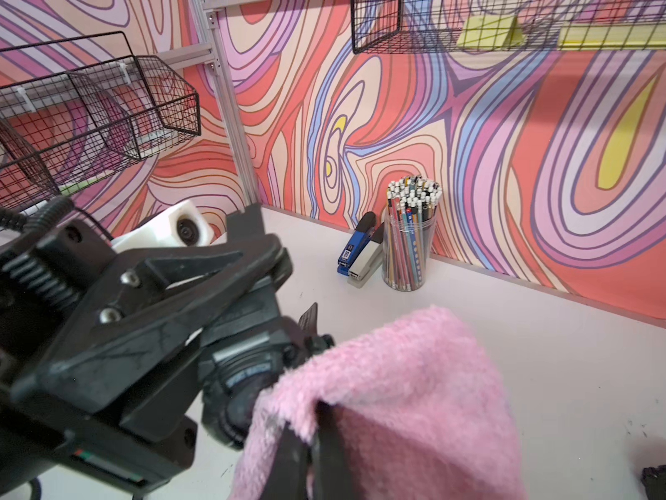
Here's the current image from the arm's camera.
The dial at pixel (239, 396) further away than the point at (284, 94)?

no

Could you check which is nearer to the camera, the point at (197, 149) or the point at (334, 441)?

point at (334, 441)

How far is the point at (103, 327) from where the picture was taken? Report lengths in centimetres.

9.3

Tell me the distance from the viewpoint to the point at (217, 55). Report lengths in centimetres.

62.6

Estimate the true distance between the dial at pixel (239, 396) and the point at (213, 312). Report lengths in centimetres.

3.0

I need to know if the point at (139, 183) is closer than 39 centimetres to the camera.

no

